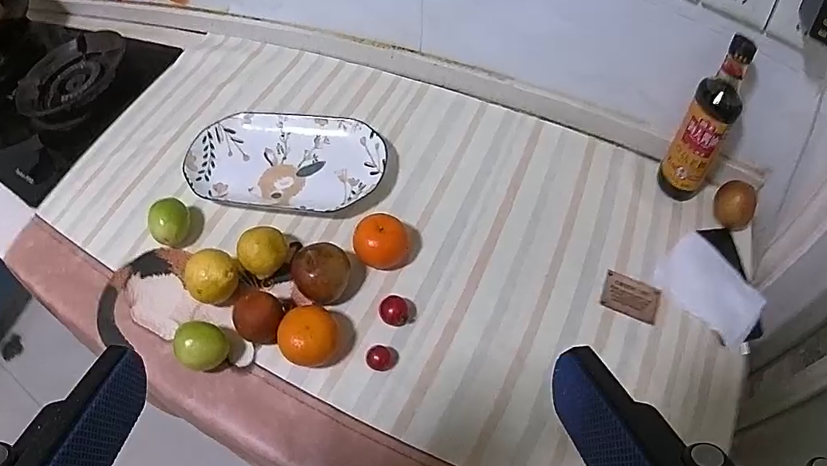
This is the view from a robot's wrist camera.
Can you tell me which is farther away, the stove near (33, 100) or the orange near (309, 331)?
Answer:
I'd go with the stove.
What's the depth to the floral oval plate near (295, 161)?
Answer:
Estimated at 0.648m.
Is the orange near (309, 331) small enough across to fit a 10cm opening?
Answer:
Yes
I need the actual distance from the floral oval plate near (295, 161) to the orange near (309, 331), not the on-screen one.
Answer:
Estimated: 0.256m.
